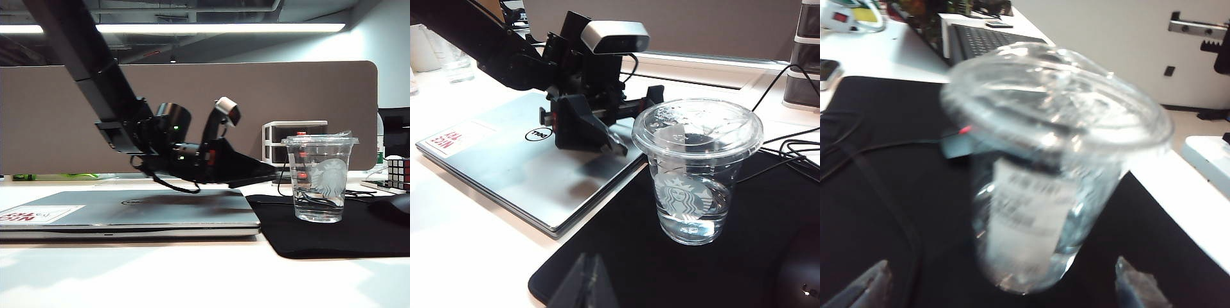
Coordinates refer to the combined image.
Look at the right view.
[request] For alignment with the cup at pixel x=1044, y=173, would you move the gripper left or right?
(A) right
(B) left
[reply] A
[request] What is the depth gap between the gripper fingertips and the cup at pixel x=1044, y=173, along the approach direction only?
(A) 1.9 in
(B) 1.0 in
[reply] B
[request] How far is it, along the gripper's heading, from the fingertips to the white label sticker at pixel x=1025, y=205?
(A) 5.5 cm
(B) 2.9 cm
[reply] B
